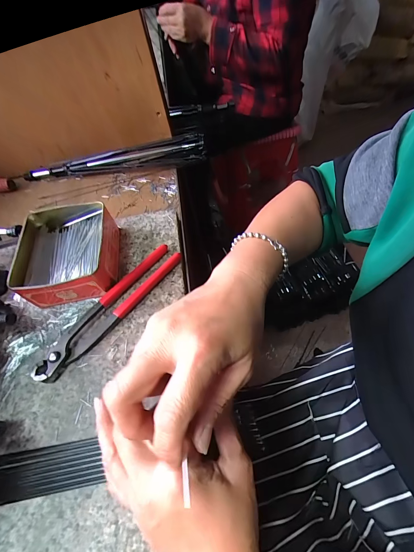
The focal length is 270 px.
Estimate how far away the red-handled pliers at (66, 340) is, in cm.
31.4
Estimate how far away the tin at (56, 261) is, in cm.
32.9
